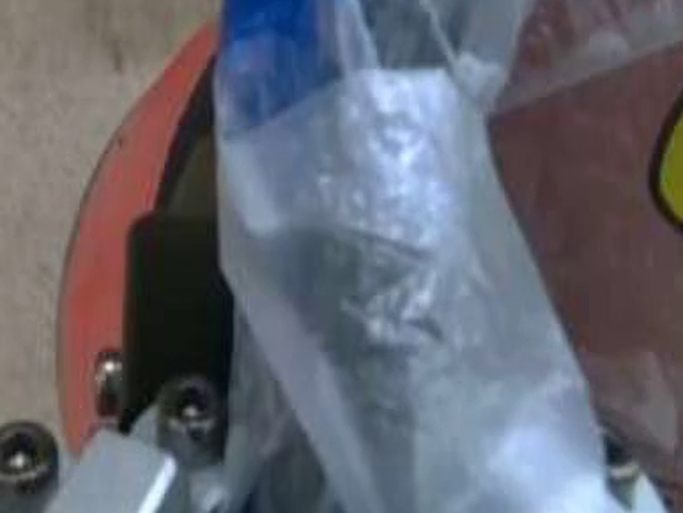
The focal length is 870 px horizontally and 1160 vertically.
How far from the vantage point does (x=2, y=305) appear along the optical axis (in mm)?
414

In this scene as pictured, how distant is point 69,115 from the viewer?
446 mm

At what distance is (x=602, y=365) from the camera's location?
188 mm

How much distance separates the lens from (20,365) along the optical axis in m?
0.414

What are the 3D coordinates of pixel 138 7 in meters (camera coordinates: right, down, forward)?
(-0.114, -0.106, 0.474)

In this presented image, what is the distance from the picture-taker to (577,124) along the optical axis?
0.537 ft

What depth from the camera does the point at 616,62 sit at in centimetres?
15.6

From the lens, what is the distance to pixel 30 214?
0.428 meters

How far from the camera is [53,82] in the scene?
445 mm

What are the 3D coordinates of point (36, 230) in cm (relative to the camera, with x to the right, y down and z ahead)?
(-15.8, -1.0, 42.8)

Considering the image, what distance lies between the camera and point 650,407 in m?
0.188
